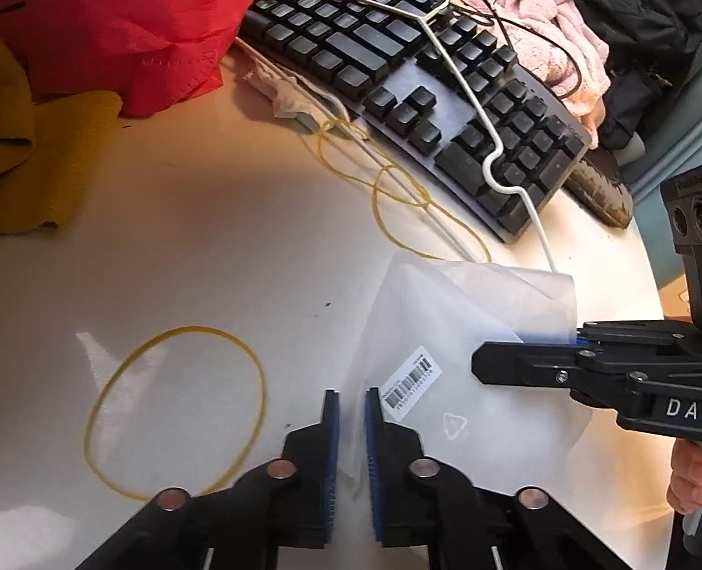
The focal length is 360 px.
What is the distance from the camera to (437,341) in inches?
5.81

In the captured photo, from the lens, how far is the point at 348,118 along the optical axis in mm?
209

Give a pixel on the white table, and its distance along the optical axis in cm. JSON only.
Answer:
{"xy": [182, 237], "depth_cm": 13.8}

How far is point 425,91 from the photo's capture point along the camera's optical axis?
0.206 metres

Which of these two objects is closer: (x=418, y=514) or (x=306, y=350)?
(x=418, y=514)

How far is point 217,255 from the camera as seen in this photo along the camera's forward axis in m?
0.140

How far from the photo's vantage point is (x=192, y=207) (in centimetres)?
14.7

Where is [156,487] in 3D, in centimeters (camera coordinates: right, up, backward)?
(-6.4, -6.5, -8.9)

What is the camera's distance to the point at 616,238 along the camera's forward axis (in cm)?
33.6

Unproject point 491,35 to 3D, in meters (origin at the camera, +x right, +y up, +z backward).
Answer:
(0.102, 0.187, -0.199)

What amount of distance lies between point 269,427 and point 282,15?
0.884ft

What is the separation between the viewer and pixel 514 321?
150 mm

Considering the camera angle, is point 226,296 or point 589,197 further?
point 589,197

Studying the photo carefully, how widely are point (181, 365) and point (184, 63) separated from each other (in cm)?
15.1

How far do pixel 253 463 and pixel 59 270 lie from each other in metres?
0.110

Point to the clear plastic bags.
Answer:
[464, 353]

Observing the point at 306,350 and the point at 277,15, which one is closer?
the point at 306,350

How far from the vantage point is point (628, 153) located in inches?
17.40

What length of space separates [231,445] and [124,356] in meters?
0.050

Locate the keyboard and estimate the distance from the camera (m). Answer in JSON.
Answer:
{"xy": [412, 70], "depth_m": 0.215}
